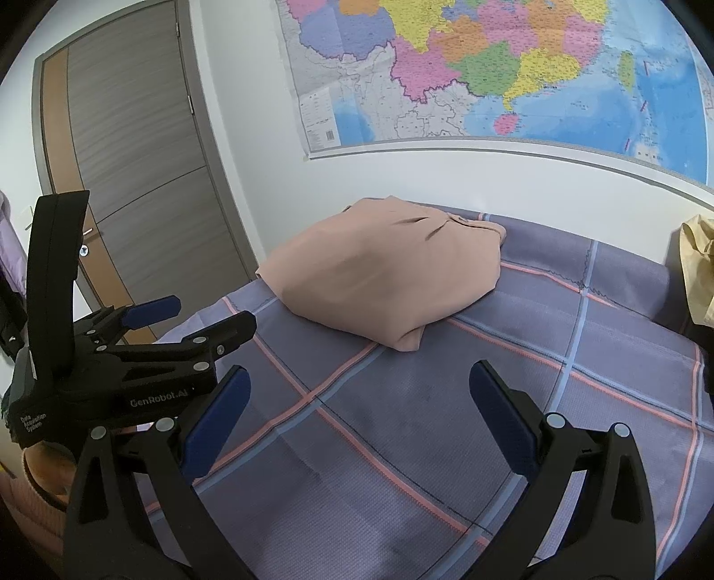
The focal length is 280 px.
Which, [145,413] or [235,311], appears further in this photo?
[235,311]

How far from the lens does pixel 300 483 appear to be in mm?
148

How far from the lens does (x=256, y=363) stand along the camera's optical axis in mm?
258

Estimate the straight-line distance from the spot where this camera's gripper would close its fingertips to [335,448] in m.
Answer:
0.086

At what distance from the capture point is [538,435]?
60mm

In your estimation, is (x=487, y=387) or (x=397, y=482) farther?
(x=397, y=482)

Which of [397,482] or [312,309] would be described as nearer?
[397,482]

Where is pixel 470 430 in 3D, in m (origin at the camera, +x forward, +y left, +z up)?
(0.161, -0.078, -0.095)

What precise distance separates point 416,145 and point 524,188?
0.183 meters

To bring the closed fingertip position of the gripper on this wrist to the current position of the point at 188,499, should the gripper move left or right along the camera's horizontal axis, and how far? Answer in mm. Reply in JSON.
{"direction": "left", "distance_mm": 37}

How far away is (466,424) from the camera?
166 millimetres

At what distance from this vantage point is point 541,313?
231 millimetres

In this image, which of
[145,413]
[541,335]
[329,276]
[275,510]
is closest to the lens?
[145,413]

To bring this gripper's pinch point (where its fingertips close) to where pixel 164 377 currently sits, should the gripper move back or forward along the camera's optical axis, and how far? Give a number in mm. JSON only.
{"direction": "back", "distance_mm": 48}

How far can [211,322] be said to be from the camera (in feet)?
1.083

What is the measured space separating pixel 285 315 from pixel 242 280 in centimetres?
103.0

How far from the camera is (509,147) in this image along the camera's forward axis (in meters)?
0.270

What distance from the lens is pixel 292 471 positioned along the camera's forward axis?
0.156m

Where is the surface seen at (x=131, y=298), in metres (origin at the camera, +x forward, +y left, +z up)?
(0.889, 0.978, -0.026)

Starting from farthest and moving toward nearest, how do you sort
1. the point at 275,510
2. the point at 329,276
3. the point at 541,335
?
the point at 329,276 → the point at 541,335 → the point at 275,510

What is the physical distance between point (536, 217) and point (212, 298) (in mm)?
1261

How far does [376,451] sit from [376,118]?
0.478m

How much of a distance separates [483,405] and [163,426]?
11.3 cm

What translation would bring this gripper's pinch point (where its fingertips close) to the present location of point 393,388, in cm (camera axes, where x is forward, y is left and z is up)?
(7.8, -2.8, -3.9)

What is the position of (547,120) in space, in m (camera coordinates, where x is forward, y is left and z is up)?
(0.207, -0.215, 0.195)

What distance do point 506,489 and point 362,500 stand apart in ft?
0.299

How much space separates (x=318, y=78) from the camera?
0.436 meters
